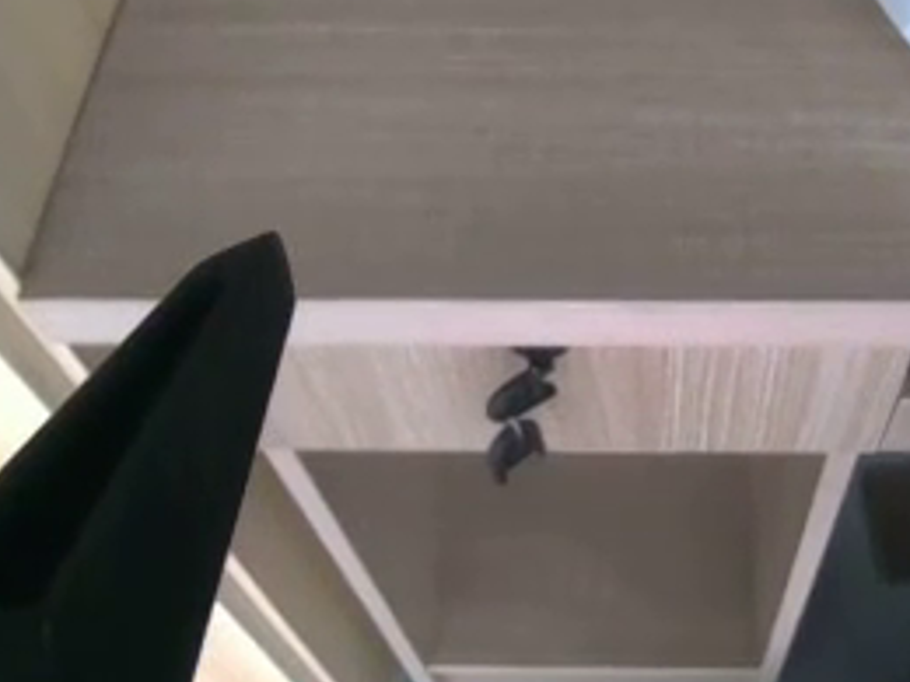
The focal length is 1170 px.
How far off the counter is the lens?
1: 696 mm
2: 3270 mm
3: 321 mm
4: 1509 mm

3

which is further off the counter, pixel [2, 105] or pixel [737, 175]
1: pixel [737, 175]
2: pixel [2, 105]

2

